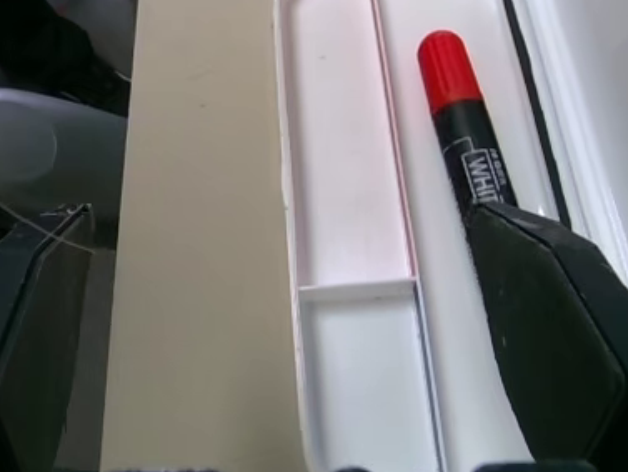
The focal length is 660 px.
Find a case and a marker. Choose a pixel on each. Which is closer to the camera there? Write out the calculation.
Case: pixel (623, 57), depth: about 18.5 cm
Marker: pixel (467, 140), depth: about 21.1 cm
Compare the depths: 18.5 < 21.1
Closer to the camera: case
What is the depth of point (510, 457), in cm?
18.0
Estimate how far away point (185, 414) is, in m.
0.209
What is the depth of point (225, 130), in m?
0.252
